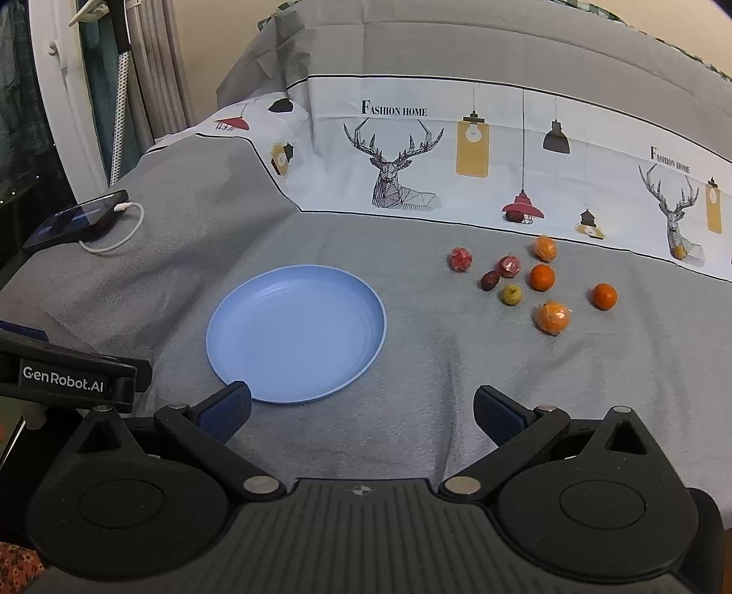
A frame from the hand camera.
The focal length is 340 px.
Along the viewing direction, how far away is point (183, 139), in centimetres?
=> 46.2 centimetres.
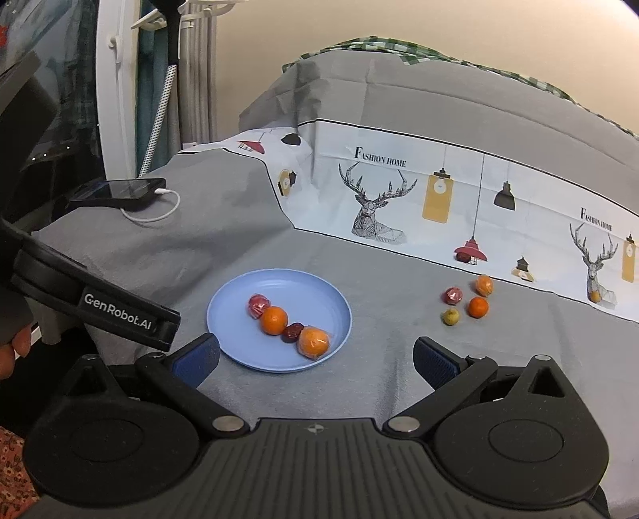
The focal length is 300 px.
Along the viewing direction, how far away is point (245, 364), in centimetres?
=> 33.2 centimetres.
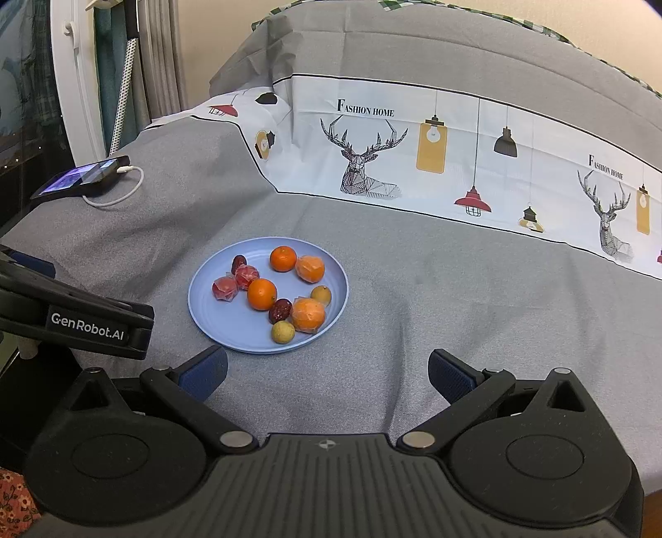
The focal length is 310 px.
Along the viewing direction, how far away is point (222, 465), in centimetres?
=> 4.7 centimetres.
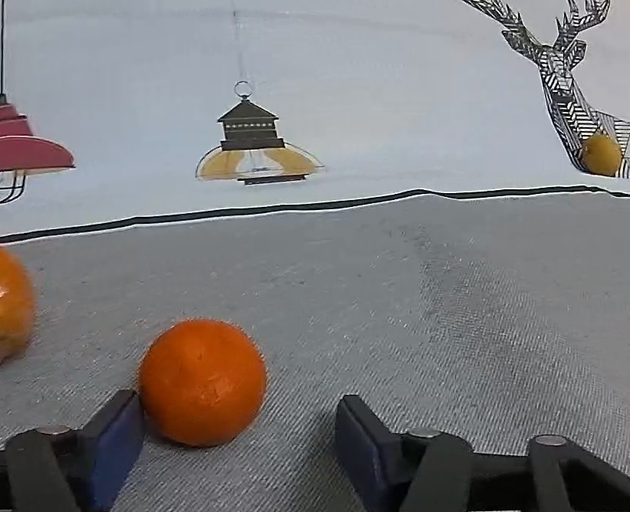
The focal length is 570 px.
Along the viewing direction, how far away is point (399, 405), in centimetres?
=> 17.0 centimetres.
